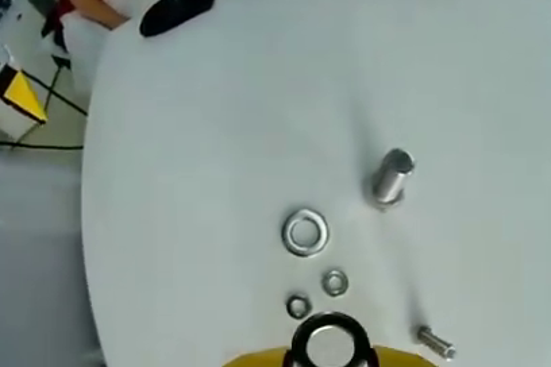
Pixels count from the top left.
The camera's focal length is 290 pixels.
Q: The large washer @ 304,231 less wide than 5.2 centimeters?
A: yes
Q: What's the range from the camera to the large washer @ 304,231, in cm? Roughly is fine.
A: Seen from the camera, the large washer @ 304,231 lies at a depth of 22 centimeters.
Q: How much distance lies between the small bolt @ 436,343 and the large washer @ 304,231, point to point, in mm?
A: The 3D distance between the small bolt @ 436,343 and the large washer @ 304,231 comes to 128 millimeters.
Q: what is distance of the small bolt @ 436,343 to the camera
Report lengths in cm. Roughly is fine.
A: From where the picture was taken, the small bolt @ 436,343 is about 16 centimeters away.
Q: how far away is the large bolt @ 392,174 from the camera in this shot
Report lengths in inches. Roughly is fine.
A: Along the camera's viewing axis, the large bolt @ 392,174 is 7 inches out.
